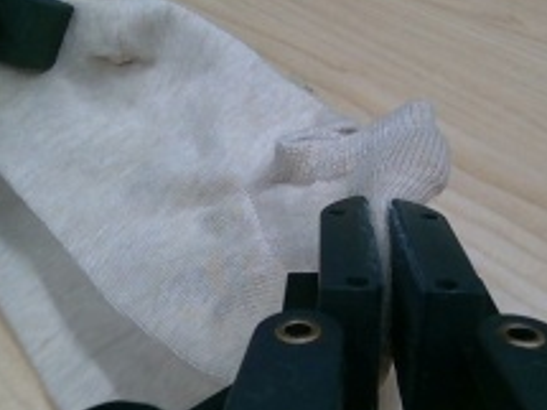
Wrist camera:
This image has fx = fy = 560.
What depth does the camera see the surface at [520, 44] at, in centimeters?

26.4 cm

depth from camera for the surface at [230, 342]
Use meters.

0.107 m

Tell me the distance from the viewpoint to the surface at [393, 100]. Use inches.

9.4 in

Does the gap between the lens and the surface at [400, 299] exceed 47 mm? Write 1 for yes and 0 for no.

1

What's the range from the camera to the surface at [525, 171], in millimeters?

206 mm

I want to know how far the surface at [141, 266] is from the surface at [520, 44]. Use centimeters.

22.3 cm

